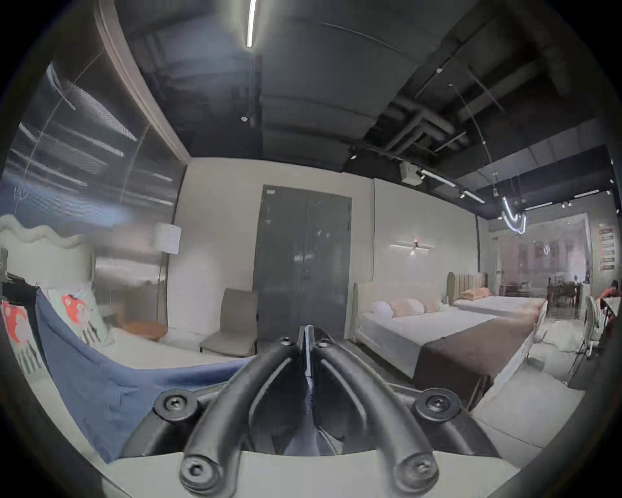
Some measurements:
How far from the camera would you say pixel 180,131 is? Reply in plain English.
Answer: Measured from the camera, pixel 180,131 is 2.4 m away.
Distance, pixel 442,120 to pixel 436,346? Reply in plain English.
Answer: The real-world distance between pixel 442,120 and pixel 436,346 is approximately 3.3 m.
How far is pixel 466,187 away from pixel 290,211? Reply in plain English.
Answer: The vector from pixel 466,187 to pixel 290,211 has a length of 3.4 m.
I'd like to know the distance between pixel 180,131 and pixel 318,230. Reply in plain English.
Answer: The distance of pixel 180,131 from pixel 318,230 is about 3.3 m.
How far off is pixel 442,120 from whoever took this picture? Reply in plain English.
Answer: Seen from the camera, pixel 442,120 lies at a depth of 2.0 m.
